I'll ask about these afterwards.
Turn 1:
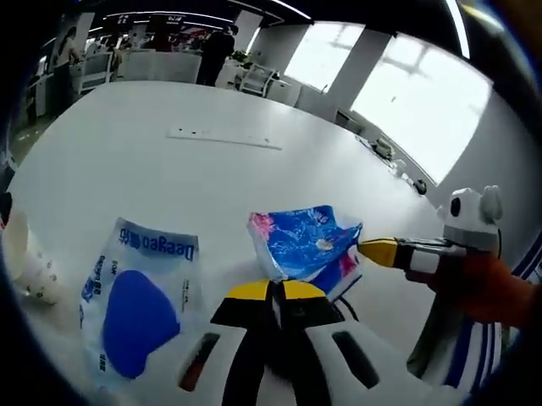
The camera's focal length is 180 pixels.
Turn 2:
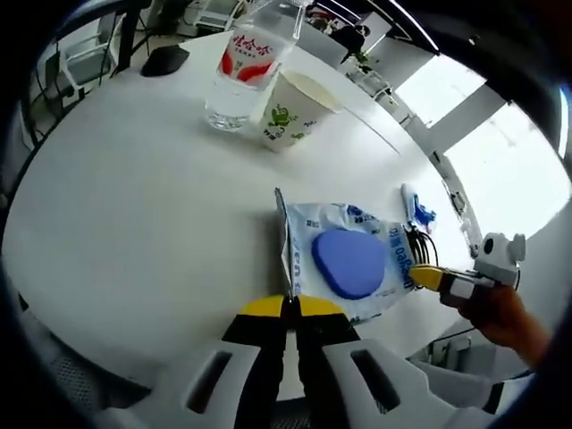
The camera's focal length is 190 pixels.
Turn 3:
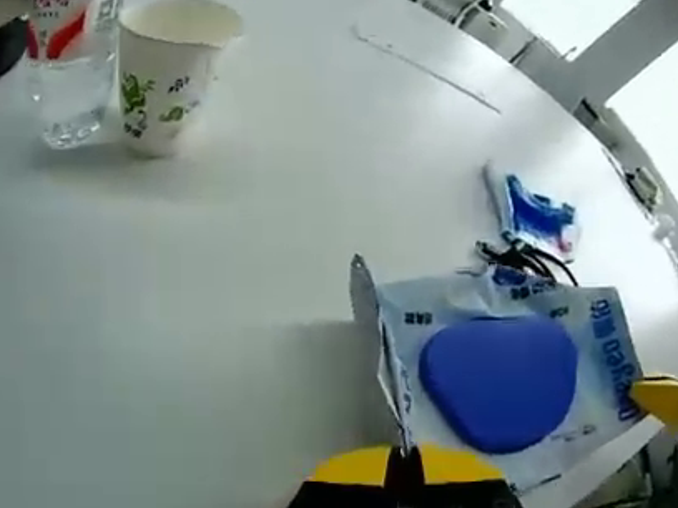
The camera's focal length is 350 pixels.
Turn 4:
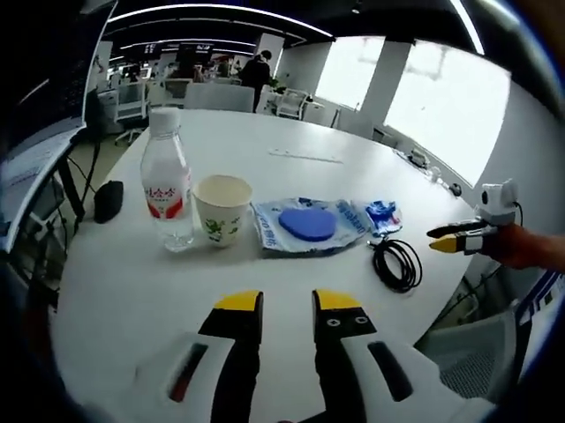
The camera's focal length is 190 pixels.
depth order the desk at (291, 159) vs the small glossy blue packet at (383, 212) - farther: the desk
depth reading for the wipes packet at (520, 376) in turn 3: 15.9 cm
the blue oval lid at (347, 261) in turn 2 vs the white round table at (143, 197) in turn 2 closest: the white round table
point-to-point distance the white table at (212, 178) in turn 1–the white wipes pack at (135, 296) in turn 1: 21.0 cm
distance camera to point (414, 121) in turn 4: 207.7 cm
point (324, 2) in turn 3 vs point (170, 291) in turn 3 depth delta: 33.1 cm
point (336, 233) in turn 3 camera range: 21.6 cm
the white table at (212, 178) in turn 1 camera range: 27.5 cm
